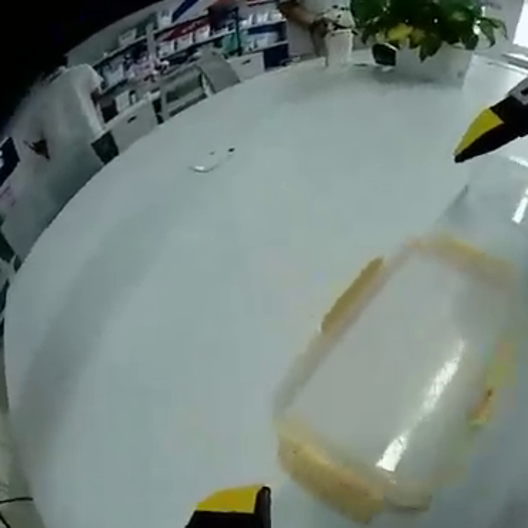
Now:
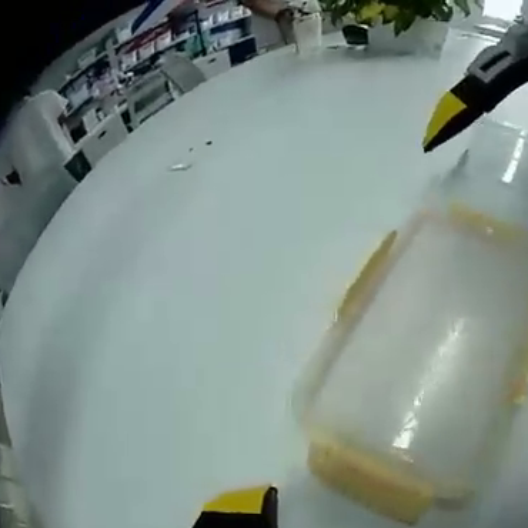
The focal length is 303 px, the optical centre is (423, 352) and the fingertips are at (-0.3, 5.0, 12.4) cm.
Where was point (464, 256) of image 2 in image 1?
[447, 287]
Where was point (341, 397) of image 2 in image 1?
[315, 404]
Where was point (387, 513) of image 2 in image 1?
[347, 513]
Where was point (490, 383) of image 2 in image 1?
[456, 403]
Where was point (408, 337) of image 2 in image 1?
[385, 355]
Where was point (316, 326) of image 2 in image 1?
[304, 334]
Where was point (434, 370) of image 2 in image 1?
[405, 386]
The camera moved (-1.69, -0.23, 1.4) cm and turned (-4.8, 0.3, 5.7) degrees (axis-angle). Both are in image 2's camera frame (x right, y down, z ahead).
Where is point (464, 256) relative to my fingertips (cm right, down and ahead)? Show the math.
Match in image 1: (447, 287)
Lens distortion: small
Corrected for the turn = (447, 287) rotated by (4.8, -0.3, -5.7) degrees = (438, 258)
Parallax in x = 438 - 464 = -26 px
Pixels from centre = 438 - 423 = 15 px
Depth = (focal length * move right - pixels from centre * move ahead) / parallax = (303 * (-1.69) - 15 * 1.4) / (-26) = (-512.07 - 21) / (-26) = -533.07 / (-26) = 20.5 cm
Right of the camera ≈ 2.9 cm
Down from the camera ≈ -6.8 cm
From the fingertips = (right, down, depth) - fingertips = (2.9, -6.8, 20.5) - (-0.3, 5.0, 12.4) = (3.2, -11.8, 8.1) cm
If I closed now, would that point be between the fingertips? no
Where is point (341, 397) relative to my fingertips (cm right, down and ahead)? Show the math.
Match in image 1: (315, 404)
Lens distortion: too large to triangulate
Depth by eye ≈ 15.6 cm
Right of the camera = (x - centre x) * depth / focal length = (341 - 423) * 15.6 / 303 = -4.2 cm
Down from the camera = (y - centre y) * depth / focal length = (397 - 352) * 15.6 / 303 = 2.3 cm
From the fingertips = (right, down, depth) - fingertips = (-4.2, 2.3, 15.6) - (-0.3, 5.0, 12.4) = (-3.9, -2.7, 3.2) cm
If I closed now, would that point be between the fingertips? no
